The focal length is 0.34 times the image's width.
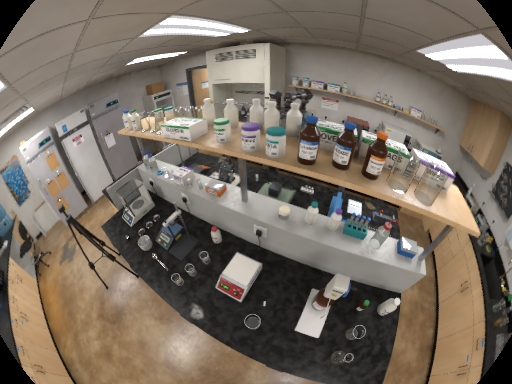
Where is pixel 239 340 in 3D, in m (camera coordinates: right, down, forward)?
(-0.083, 0.750, 0.667)

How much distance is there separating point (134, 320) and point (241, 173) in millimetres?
2052

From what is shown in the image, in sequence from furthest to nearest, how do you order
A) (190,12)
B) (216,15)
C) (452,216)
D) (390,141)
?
1. (216,15)
2. (190,12)
3. (390,141)
4. (452,216)

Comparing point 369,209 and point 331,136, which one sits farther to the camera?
point 369,209

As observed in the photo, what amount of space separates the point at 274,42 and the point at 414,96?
2.598 metres

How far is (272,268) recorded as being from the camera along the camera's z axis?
39.41 inches

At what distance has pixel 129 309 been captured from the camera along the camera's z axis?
1369 mm

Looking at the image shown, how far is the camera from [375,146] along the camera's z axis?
0.458 metres

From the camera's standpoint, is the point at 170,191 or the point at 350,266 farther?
the point at 170,191

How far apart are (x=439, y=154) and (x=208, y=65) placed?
13.765 feet

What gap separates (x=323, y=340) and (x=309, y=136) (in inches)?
37.95

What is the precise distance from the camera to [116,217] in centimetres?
130.5

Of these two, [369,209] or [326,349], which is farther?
[369,209]

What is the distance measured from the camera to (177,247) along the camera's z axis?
1.097 m

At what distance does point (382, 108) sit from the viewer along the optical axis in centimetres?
221.0

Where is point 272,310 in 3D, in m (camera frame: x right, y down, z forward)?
(0.089, 0.636, 0.798)

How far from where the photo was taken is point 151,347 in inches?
42.71

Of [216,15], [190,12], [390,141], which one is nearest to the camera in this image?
[390,141]

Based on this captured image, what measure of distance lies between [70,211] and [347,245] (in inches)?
177.64

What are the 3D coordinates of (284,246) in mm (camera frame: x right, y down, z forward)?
(169, 323, 1004)

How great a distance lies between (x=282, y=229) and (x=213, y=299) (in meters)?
0.559

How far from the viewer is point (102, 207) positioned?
8.787 ft

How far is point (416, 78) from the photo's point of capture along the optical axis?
1.551 metres
